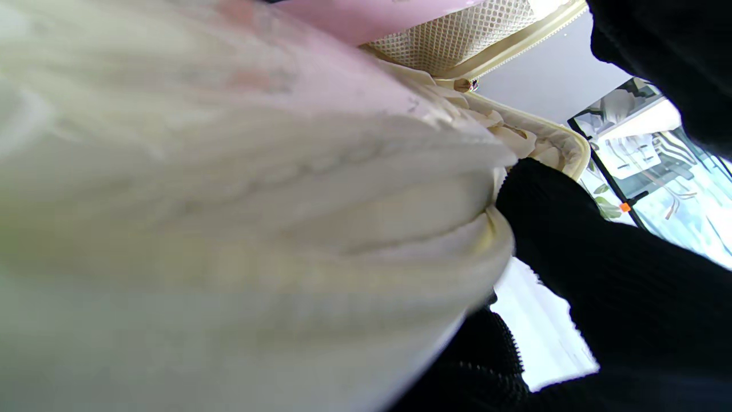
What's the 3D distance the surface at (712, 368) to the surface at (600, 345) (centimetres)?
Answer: about 1.5 centimetres
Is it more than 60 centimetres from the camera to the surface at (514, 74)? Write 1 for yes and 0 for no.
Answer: 0
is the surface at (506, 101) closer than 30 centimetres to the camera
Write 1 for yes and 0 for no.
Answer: 0
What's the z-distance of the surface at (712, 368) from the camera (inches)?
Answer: about 1.9 inches
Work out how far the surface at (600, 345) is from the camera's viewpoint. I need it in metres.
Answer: about 0.057 metres
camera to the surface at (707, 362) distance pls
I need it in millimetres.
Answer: about 48 millimetres
